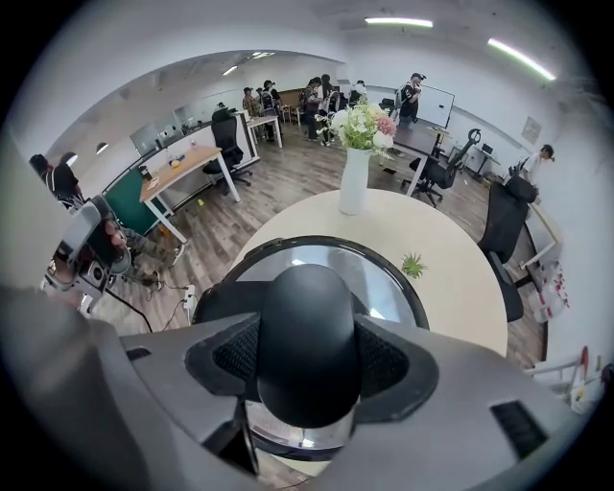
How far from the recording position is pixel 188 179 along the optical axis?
1.884m

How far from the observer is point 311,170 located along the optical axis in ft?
7.464

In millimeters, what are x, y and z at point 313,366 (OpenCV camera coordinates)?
(2, 82, 80)

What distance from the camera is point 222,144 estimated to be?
5.852ft

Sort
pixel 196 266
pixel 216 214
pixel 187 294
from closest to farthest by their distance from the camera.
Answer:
1. pixel 187 294
2. pixel 196 266
3. pixel 216 214

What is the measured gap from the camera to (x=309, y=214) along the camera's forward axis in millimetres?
538

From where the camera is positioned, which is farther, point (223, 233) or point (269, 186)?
point (269, 186)

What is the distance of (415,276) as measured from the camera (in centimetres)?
31.6

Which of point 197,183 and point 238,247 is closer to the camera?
point 238,247

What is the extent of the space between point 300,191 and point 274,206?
43.7cm

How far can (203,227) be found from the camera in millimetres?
1638

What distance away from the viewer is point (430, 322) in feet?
0.935

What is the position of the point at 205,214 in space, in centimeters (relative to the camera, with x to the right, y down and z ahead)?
(-150.4, -44.0, 180.2)

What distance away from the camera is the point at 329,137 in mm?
2925

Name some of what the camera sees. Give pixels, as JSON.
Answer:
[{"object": "glass lid", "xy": [379, 278]}]

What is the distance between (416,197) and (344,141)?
206.7 centimetres

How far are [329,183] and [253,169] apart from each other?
1558 mm

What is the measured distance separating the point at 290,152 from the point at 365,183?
3.079 metres
